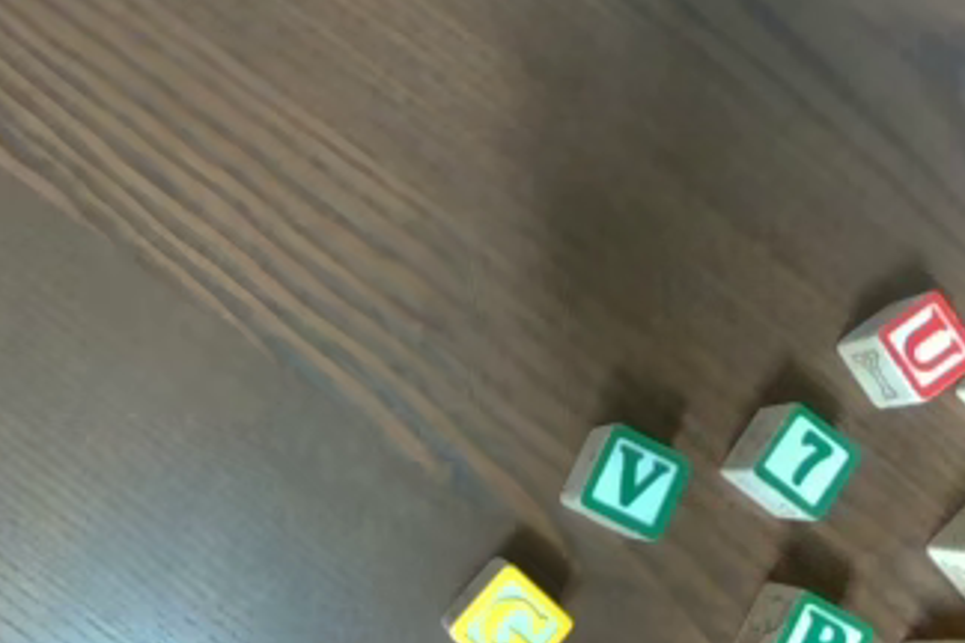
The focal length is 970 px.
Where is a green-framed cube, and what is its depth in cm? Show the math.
Pixel: (787, 465)
Edges: (748, 429), (836, 495)
Size in the image = √((836 - 748)² + (495 - 429)²) = 110 px
Physical size ≈ 3.7 cm
Distance from the camera = focal length × physical size / size in the image = 970 × 3.7 / 110 = 32.6 cm
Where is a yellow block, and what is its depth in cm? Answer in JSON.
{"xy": [510, 629], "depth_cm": 31.0}
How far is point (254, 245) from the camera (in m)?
0.343
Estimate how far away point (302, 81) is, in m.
0.351
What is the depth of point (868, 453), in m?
0.363
